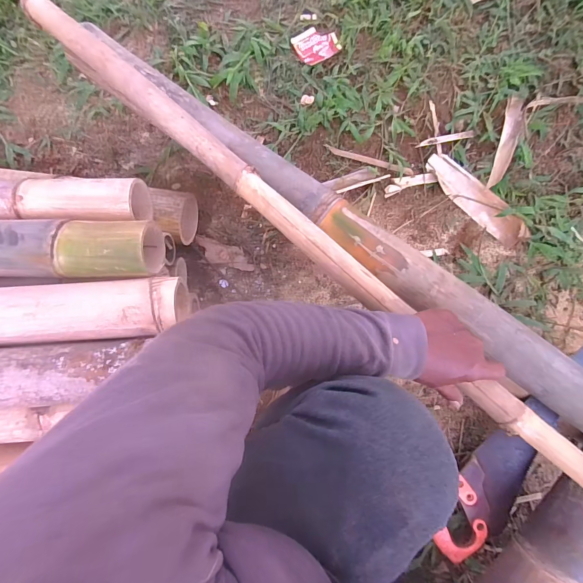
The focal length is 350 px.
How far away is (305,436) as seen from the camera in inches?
10.88

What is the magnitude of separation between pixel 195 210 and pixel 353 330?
16.44 inches

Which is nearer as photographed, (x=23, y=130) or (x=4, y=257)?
(x=4, y=257)

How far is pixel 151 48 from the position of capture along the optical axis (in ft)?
2.328

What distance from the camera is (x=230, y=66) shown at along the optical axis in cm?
68.8

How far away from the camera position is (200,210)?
674mm

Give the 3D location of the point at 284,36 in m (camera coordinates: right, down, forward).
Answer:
(-0.015, -0.519, 0.704)

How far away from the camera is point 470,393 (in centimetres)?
42.1

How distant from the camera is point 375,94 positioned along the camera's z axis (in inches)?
27.19

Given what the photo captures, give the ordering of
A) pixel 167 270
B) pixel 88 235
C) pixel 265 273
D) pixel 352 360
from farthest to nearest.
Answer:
1. pixel 265 273
2. pixel 167 270
3. pixel 88 235
4. pixel 352 360

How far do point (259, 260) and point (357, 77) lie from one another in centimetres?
42.0

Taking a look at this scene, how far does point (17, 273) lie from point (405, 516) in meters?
0.539

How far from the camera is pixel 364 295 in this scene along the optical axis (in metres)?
0.442

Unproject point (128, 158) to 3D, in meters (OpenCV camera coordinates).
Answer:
(-0.320, -0.262, 0.681)

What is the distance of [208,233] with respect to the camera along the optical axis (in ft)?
2.186

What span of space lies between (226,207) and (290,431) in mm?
493

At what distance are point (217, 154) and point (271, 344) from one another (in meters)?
0.315

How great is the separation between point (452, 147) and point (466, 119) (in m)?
0.064

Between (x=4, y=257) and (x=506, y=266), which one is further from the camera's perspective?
(x=506, y=266)

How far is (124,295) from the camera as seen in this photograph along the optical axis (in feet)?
1.416

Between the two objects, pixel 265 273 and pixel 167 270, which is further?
pixel 265 273

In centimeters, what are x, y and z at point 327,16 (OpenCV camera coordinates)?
(7.5, -57.3, 72.1)

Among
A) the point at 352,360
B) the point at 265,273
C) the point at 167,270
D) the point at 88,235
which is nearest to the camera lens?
the point at 352,360
